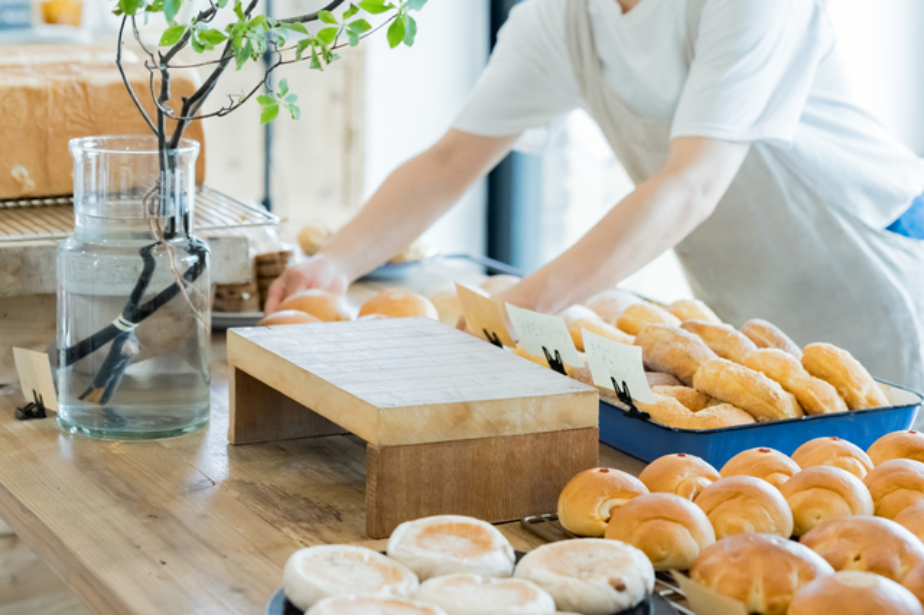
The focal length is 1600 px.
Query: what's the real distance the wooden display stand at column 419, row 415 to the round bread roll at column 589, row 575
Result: 0.23 m
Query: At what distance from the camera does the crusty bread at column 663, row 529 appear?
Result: 1.16 m
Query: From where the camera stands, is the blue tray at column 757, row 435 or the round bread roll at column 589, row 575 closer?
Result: the round bread roll
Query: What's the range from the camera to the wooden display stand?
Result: 1.26 m
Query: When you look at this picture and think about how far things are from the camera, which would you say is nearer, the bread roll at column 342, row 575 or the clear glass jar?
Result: the bread roll
